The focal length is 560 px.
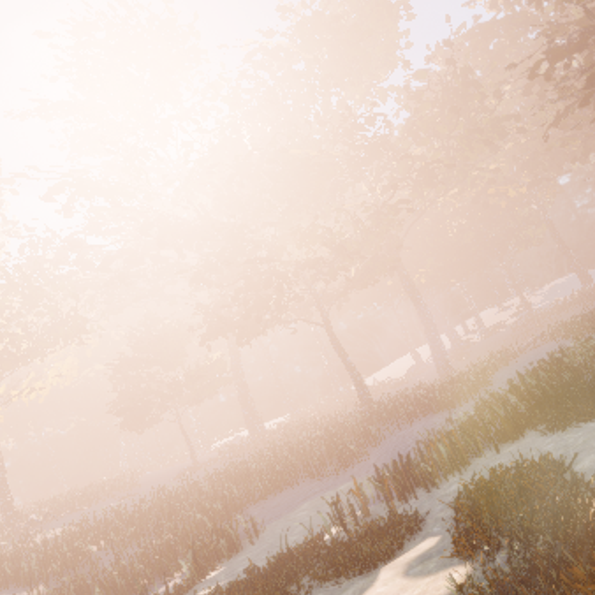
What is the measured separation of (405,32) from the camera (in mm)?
50653

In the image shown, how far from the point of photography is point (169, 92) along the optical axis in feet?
166

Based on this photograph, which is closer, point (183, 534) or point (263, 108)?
point (183, 534)

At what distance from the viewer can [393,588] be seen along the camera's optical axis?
9.31 metres

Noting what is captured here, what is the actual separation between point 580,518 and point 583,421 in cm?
632

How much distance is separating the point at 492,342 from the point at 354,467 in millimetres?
36228

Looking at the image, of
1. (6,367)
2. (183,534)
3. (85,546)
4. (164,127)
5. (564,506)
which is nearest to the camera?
(564,506)

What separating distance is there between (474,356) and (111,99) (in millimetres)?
42412

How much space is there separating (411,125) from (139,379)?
32064mm

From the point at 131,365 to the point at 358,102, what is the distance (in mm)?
30647

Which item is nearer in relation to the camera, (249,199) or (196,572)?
(196,572)

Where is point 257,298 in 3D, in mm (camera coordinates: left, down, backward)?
(2559, -13, -39341)

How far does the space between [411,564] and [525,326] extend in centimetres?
5030

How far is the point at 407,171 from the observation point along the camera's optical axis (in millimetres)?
45511

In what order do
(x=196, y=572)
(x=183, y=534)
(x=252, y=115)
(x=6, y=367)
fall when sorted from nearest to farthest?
(x=196, y=572)
(x=183, y=534)
(x=6, y=367)
(x=252, y=115)

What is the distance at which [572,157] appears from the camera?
173 feet

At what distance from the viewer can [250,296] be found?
4327 cm

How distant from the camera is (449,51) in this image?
62.5m

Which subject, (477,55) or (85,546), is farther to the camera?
(477,55)

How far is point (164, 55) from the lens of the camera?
50.1 m

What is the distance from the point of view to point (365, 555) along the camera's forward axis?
11059mm

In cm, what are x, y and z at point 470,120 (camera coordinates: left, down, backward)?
(-1376, -1398, -4284)

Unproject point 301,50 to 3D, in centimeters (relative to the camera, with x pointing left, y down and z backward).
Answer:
(-53, -2037, -4579)
